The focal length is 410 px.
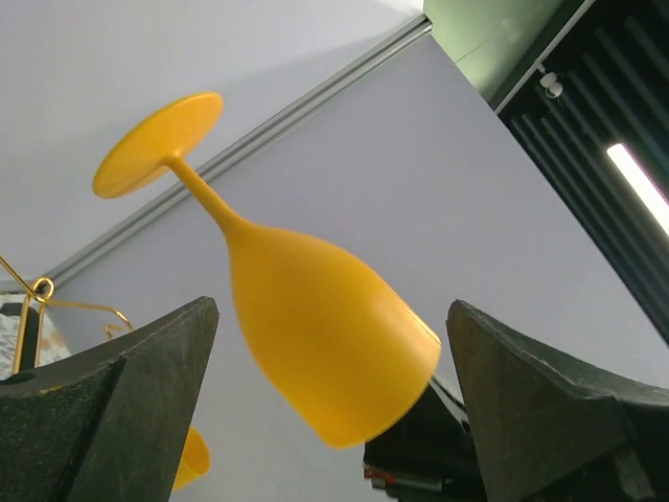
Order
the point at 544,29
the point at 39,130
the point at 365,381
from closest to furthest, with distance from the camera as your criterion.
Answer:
the point at 365,381 → the point at 39,130 → the point at 544,29

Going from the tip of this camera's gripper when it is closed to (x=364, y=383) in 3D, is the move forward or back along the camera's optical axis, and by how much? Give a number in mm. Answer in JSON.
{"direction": "forward", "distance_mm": 31}

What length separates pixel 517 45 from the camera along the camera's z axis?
209.6 cm

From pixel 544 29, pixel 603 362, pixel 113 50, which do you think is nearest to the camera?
pixel 113 50

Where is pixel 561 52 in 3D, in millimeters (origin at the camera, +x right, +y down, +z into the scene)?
(1183, -1071, 2113)

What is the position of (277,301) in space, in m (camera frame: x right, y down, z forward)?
(-0.027, 0.020, 0.183)

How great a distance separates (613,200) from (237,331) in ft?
8.861

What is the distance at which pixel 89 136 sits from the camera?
0.545 m

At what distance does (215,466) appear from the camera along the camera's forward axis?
0.797 m

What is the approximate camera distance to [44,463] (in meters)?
0.064

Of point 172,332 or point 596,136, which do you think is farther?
point 596,136

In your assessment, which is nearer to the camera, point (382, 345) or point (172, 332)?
point (172, 332)

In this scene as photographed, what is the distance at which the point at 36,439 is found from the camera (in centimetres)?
6.1

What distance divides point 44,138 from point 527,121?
9.695 ft

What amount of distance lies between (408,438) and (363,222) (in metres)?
0.575

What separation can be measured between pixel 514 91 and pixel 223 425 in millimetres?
2636

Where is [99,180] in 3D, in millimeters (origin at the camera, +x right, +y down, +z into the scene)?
(-107, -34, 181)

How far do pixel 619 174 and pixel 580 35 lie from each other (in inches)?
34.86

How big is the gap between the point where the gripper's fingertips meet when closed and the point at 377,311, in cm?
4.5

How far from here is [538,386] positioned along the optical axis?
82 millimetres

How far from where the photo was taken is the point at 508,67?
7.794 ft

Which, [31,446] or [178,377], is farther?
[178,377]

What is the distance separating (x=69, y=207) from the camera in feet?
2.174

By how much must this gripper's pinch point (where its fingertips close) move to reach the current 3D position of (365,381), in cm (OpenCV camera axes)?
(1.6, 3.7, 3.1)

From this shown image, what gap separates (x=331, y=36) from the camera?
2.254 ft

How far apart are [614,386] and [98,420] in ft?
0.316

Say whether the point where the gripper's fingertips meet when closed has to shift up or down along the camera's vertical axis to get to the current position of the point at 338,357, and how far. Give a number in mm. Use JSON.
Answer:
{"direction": "down", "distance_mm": 26}
